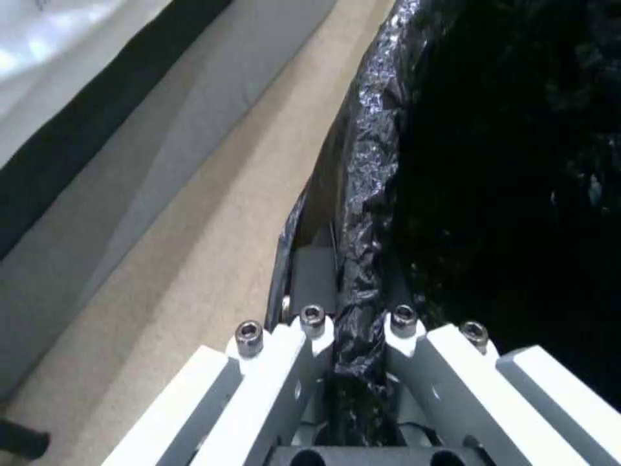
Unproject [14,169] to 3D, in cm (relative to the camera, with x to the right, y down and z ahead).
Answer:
(-33.8, -5.7, 35.5)

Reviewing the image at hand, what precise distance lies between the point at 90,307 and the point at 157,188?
0.633 feet

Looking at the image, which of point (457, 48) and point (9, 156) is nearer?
point (457, 48)

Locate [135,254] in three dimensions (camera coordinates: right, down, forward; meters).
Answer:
(-0.331, 0.025, 0.587)

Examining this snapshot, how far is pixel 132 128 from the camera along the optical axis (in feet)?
1.72

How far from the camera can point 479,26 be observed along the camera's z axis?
5.90 inches

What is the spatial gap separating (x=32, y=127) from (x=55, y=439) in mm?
324

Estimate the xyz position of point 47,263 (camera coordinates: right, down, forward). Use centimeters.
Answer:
(-40.0, 3.1, 47.2)

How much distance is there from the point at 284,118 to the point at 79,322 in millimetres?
489

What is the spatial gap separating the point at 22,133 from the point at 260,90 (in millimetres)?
495

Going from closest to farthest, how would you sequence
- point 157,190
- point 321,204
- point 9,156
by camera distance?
point 321,204 → point 9,156 → point 157,190

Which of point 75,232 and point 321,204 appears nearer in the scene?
point 321,204

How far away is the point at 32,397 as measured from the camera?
1.570 ft

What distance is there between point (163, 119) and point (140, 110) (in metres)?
0.05

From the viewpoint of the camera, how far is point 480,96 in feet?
0.59

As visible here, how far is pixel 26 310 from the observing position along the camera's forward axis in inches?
18.43

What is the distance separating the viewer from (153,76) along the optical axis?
0.48 meters

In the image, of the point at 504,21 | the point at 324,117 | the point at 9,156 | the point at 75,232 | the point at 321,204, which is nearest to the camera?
the point at 321,204

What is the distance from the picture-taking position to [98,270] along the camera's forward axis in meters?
0.54

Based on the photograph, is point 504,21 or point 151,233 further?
point 151,233

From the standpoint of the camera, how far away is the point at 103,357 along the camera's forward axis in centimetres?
49.3

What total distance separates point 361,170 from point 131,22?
0.42m

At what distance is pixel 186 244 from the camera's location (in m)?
0.58
